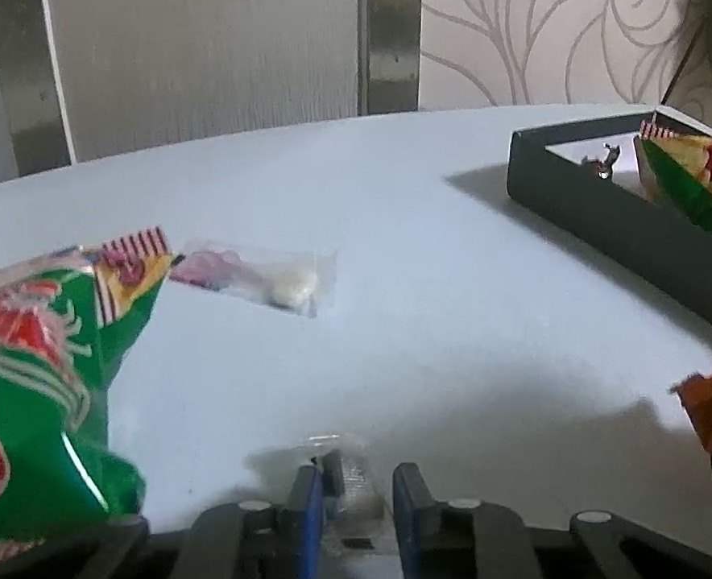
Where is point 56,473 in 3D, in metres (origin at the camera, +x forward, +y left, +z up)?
(0.126, 0.072, -0.043)

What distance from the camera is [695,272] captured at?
26.4 cm

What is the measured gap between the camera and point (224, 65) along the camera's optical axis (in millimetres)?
506

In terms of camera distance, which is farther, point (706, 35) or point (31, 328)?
point (706, 35)

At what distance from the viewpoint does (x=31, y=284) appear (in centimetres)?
16.1

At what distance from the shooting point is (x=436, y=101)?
65.1 cm

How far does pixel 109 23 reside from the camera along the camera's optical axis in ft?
1.478

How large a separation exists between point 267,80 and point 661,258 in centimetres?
38.5

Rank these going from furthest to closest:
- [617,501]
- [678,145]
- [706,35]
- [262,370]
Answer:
1. [706,35]
2. [678,145]
3. [262,370]
4. [617,501]

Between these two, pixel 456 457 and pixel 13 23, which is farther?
pixel 13 23

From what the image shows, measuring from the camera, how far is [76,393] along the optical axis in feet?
0.470

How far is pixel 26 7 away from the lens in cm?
40.7

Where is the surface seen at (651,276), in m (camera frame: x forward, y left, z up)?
(0.289, -0.156, 0.009)

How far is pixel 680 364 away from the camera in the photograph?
23.8 centimetres

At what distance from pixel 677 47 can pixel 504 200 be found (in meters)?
0.560

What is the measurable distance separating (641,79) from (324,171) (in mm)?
554

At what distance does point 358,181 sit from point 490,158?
107 millimetres
